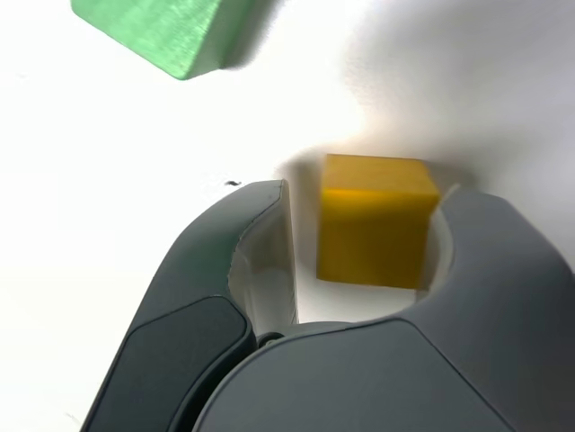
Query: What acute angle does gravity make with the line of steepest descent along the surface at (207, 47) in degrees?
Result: 1
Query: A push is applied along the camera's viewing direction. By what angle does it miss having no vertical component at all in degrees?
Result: 61
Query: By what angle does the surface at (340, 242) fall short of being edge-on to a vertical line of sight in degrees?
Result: 86
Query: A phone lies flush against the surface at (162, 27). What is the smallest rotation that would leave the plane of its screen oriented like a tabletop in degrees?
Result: 3
